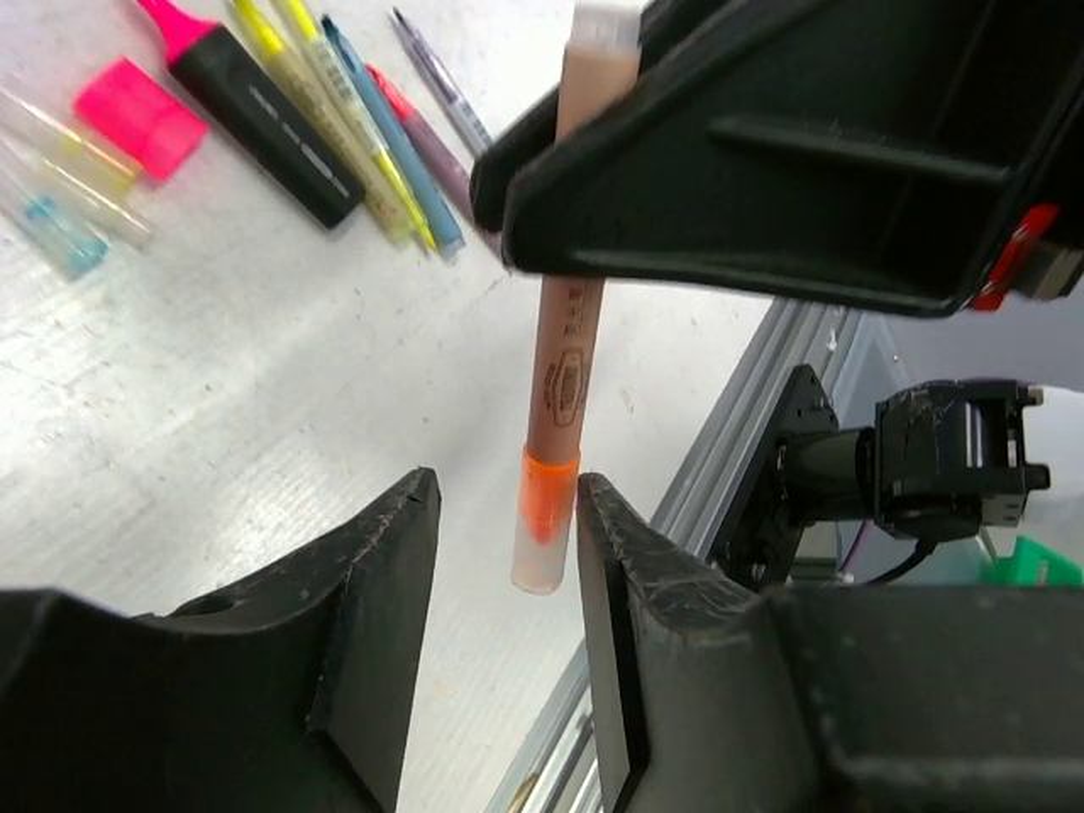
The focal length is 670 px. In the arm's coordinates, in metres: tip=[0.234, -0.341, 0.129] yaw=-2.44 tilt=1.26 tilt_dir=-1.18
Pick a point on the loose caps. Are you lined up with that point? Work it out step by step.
Loose caps: pixel (68, 178)
Spot straight below the gripper: (505, 487)
Error right in the picture ≈ -0.080 m
Error up in the picture ≈ 0.098 m
Picture right, in the arm's axes = (cos(yaw), sin(yaw)) = (cos(-2.44), sin(-2.44)) = (-0.764, -0.645)
Picture up, in the arm's axes = (-sin(yaw), cos(yaw)) = (0.645, -0.764)
Move = error right * picture right + error up * picture up = -0.080 * (-0.764, -0.645) + 0.098 * (0.645, -0.764) = (0.124, -0.023) m
Goal = tip + move = (0.234, -0.341) + (0.124, -0.023) = (0.358, -0.364) m
Length of the move = sqrt(0.124^2 + (-0.023)^2) = 0.126 m
Lined up (within 0.02 m)? 0.126 >= 0.02, so no
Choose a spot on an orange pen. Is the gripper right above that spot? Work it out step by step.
Orange pen: pixel (571, 363)
Spot straight below the gripper: (505, 487)
Error right in the picture ≈ -0.014 m, ignoring height (the point only appears right of the landing spot because of the viewpoint)
Error up in the picture ≈ 0.018 m
Picture right, in the arm's axes = (cos(yaw), sin(yaw)) = (cos(-2.44), sin(-2.44)) = (-0.764, -0.645)
Picture up, in the arm's axes = (-sin(yaw), cos(yaw)) = (0.645, -0.764)
Move = error right * picture right + error up * picture up = -0.014 * (-0.764, -0.645) + 0.018 * (0.645, -0.764) = (0.022, -0.005) m
Goal = tip + move = (0.234, -0.341) + (0.022, -0.005) = (0.256, -0.346) m
Length of the move = sqrt(0.022^2 + (-0.005)^2) = 0.023 m
Lined up (within 0.02 m)? 0.023 >= 0.02, so no
